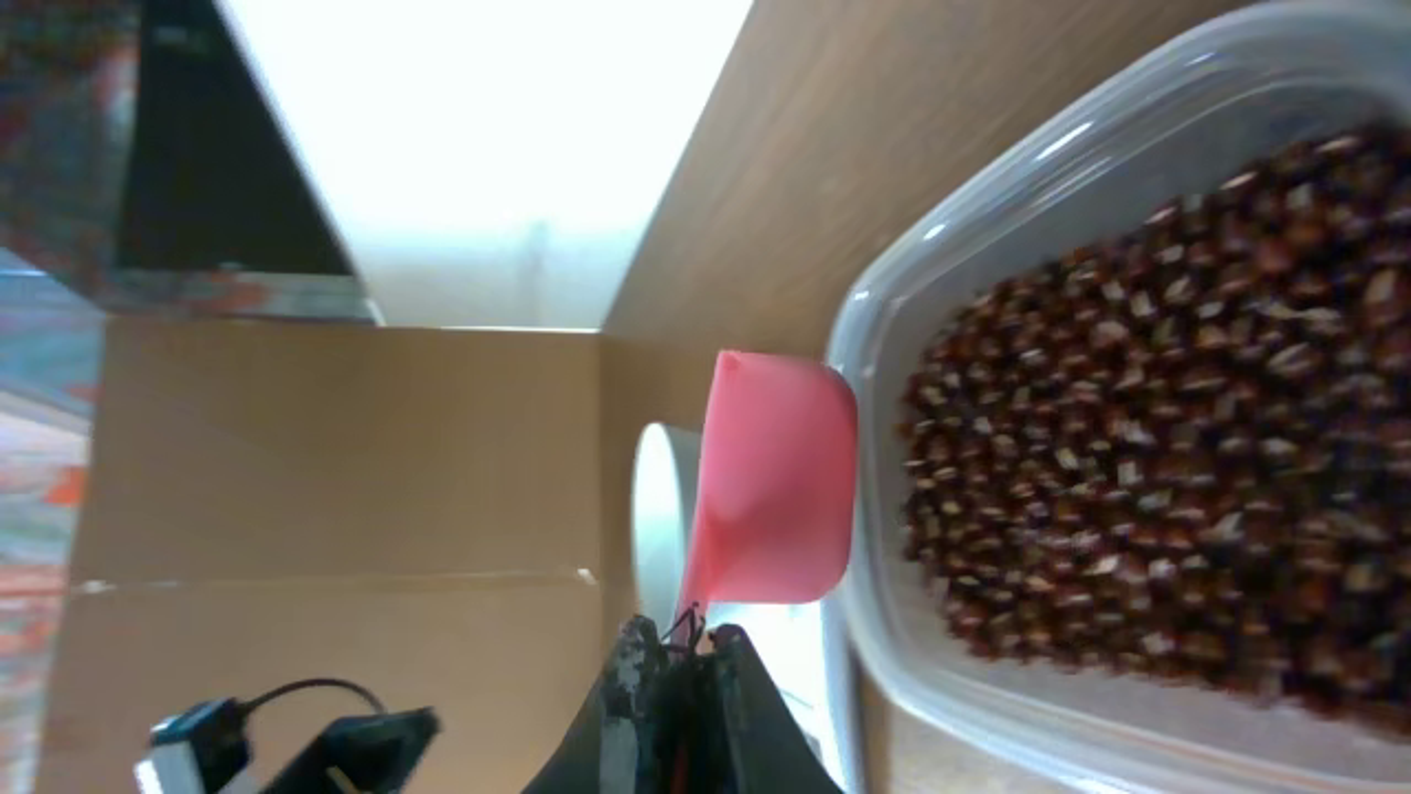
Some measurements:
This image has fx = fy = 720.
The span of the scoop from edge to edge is 0.02 metres.
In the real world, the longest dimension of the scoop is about 0.04 metres.
